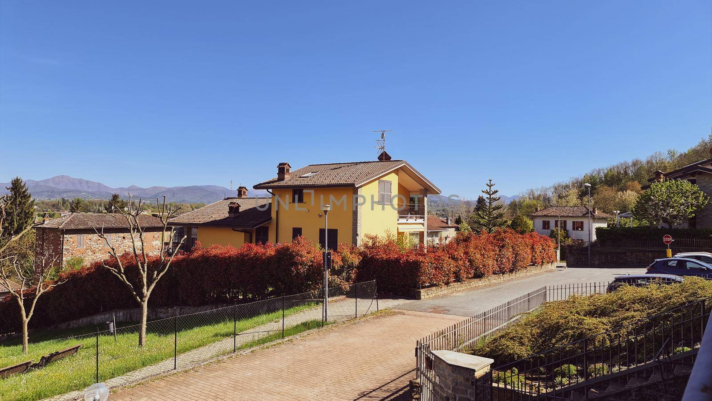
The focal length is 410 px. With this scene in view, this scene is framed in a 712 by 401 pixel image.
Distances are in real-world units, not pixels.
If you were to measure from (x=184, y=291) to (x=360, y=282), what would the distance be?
9631 mm

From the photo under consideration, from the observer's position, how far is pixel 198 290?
21.7 metres

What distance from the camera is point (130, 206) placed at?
15328 millimetres

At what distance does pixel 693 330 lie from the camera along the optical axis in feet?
23.1

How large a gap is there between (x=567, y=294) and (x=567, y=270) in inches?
572

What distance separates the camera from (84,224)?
1594 inches

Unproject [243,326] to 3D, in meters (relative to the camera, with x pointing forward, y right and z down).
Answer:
(15.45, -4.25, 4.78)

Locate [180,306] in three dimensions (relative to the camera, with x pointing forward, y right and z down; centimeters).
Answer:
(2233, -959, 581)

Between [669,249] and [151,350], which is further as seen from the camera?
[669,249]

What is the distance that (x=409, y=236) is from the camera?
27812 millimetres

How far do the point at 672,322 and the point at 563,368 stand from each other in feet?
6.69

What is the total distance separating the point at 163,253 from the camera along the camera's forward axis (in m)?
19.4

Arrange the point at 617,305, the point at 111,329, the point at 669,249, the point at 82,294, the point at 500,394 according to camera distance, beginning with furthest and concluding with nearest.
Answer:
the point at 669,249, the point at 82,294, the point at 111,329, the point at 617,305, the point at 500,394

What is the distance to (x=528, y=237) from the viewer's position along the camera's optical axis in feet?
99.8

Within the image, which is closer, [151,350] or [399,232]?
[151,350]

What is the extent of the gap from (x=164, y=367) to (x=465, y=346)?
8.12 m

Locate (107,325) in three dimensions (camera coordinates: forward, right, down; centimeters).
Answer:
(1232, -749, 377)

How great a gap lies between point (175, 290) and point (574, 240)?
136 feet

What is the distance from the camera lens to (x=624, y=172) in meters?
79.9

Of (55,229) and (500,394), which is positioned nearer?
(500,394)

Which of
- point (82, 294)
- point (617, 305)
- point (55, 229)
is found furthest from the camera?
point (55, 229)

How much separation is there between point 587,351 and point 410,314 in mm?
9196

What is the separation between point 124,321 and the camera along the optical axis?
74.6 feet
